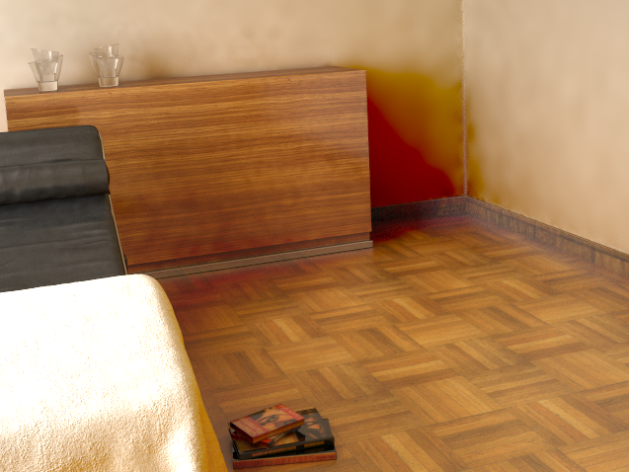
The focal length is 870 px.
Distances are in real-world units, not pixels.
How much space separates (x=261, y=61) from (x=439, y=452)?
2578 millimetres

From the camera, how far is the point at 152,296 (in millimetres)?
2281

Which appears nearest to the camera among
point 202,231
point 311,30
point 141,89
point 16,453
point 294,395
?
point 16,453

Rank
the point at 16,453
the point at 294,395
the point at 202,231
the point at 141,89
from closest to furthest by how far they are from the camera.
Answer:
the point at 16,453, the point at 294,395, the point at 141,89, the point at 202,231

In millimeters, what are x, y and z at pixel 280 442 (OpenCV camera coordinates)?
(-92, 562, 2455)

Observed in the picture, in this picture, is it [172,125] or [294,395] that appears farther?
[172,125]

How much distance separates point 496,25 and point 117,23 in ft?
6.38

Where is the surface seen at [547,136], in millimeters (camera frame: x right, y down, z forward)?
(1133, -483, 4219)

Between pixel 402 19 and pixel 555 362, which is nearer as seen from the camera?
pixel 555 362

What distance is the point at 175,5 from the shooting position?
4.24 meters

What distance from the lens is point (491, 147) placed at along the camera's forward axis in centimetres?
472

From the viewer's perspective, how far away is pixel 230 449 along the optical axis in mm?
2518

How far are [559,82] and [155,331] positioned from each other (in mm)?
2621

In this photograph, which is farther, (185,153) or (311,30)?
(311,30)

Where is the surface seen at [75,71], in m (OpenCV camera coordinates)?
(-1.16, -0.79, 4.16)

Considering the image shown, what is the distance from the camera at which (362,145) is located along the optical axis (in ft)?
14.0

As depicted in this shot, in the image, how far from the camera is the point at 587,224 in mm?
4036

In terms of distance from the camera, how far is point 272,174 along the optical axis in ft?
13.6

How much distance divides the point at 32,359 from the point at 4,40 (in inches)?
95.9

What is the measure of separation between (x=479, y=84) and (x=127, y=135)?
1980mm

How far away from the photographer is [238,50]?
4.41 meters

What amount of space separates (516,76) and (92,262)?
2.44m

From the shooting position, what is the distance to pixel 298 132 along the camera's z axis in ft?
13.6
